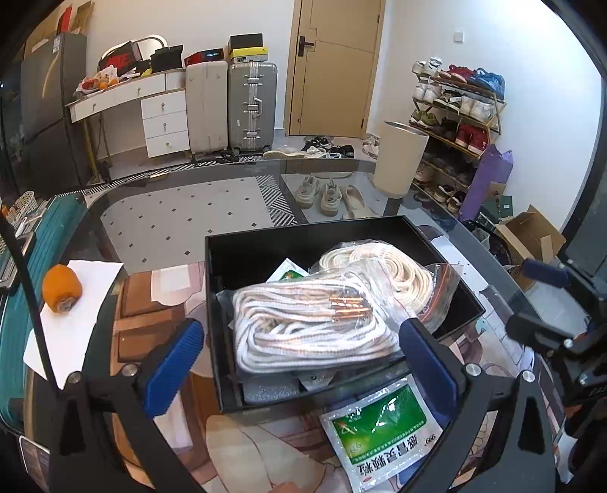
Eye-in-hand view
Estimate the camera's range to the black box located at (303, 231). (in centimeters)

17.6

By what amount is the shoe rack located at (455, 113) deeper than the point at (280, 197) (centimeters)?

67.1

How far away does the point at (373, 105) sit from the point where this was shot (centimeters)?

210.5

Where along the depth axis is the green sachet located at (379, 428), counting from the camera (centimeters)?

12.6

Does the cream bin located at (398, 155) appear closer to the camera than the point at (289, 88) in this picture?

Yes.

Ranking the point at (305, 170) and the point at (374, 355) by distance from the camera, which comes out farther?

point at (305, 170)

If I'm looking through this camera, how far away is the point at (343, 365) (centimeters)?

11.6

